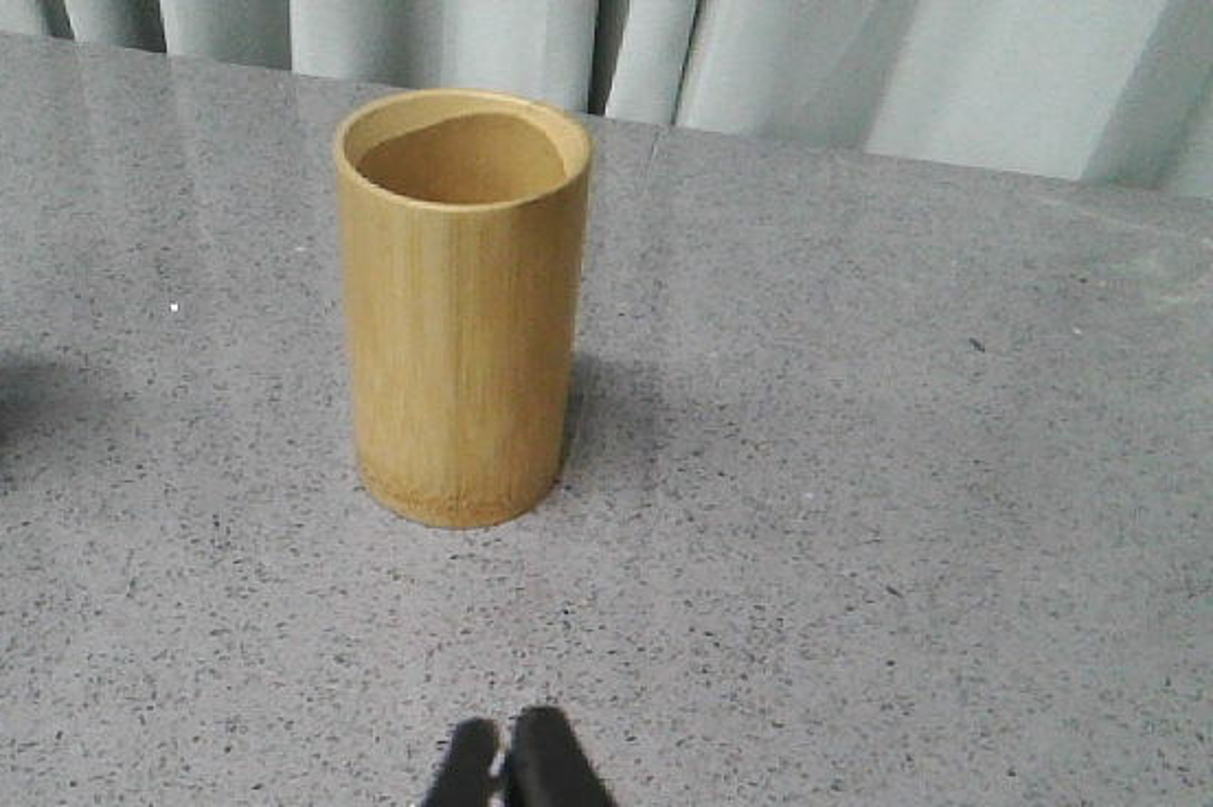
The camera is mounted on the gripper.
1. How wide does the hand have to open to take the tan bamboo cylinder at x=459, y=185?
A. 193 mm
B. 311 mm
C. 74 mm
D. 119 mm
C
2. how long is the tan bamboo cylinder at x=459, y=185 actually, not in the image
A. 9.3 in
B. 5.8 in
B
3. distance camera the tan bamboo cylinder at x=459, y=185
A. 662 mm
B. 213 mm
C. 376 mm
C
